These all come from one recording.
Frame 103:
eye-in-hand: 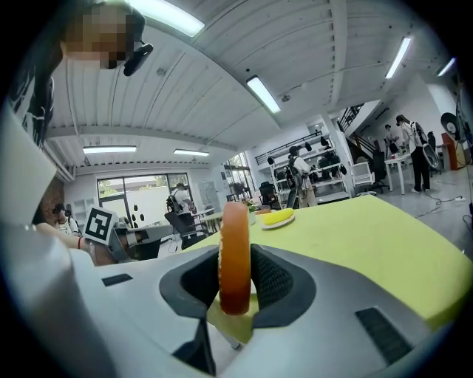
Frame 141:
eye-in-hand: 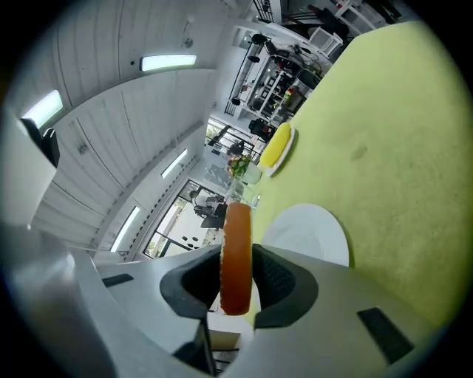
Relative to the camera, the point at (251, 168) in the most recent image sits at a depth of 0.44 m.
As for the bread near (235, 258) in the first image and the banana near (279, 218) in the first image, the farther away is the banana.
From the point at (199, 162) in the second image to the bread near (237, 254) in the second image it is 5.32 m.
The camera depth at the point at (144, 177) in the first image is 3.43 m.
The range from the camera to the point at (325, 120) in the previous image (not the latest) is 2.48 m.
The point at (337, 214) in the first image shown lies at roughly 0.35 m from the camera.
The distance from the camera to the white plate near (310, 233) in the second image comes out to 0.11 m.
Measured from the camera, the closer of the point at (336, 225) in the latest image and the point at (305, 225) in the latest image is the point at (336, 225) in the latest image.
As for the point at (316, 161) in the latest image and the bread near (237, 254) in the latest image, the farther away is the point at (316, 161) in the latest image.
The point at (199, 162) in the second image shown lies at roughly 4.91 m from the camera.
